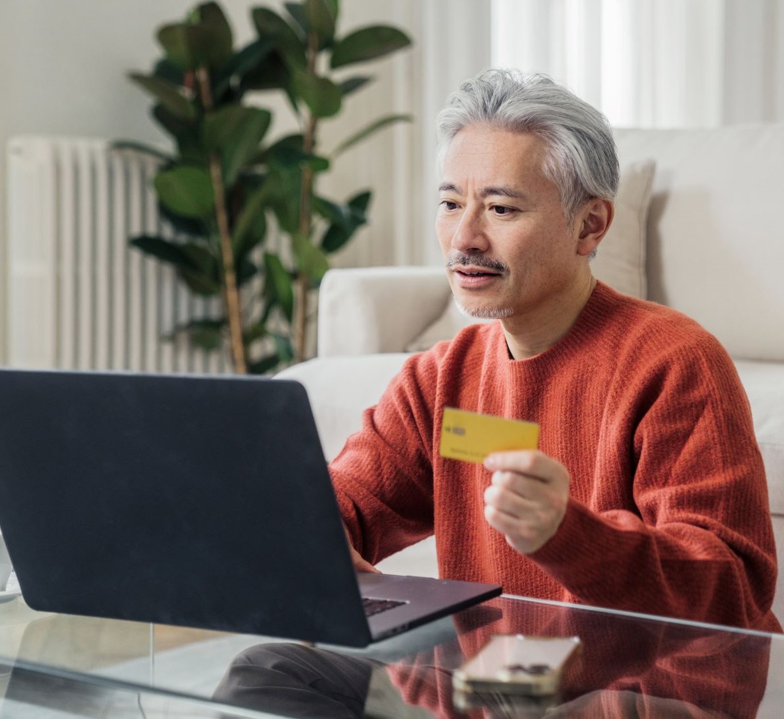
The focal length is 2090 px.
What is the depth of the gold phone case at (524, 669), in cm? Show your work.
Opposite edges: (455, 671), (563, 675)
Actual size ≈ 8.6 cm
Size in pixels = √((563 - 455)² + (675 - 671)²) = 108 px
Distance = focal length × actual size / size in pixels = 2090 × 8.6 / 108 = 166.4 cm
